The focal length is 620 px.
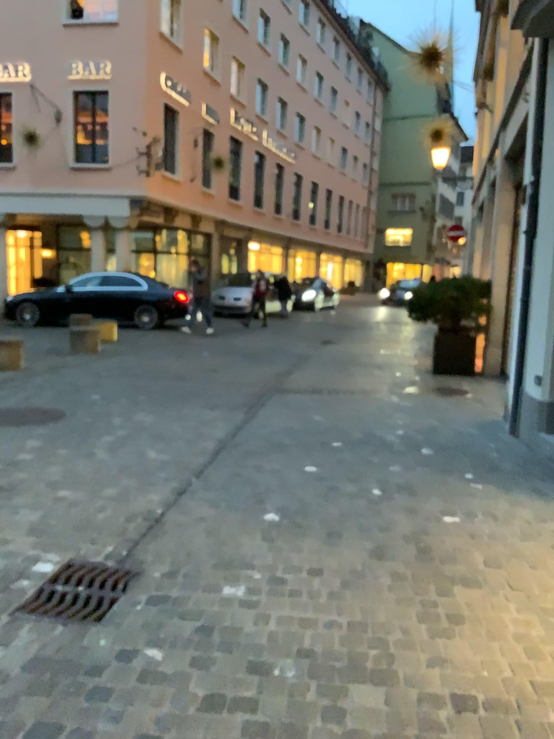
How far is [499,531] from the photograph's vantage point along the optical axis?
10.8 ft

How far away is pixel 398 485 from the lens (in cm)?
400

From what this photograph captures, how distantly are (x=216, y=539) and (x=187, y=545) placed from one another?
15cm

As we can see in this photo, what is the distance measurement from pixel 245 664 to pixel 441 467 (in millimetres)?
2567

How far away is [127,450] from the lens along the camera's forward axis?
465 centimetres

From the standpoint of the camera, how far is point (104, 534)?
3.23 m

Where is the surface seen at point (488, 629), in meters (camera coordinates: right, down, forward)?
(0.81, 1.02, 2.38)

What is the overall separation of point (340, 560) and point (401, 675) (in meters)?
0.88

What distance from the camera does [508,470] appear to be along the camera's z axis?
432 centimetres

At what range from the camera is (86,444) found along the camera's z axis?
471cm

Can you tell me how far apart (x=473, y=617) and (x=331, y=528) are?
995 millimetres

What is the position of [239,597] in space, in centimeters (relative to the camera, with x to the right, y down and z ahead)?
(-15, 98, 260)

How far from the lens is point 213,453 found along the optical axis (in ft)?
15.4

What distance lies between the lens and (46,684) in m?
2.04

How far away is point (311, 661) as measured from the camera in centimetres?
216

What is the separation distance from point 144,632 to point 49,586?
1.97 feet

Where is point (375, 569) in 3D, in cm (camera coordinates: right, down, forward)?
(46, 95, 287)
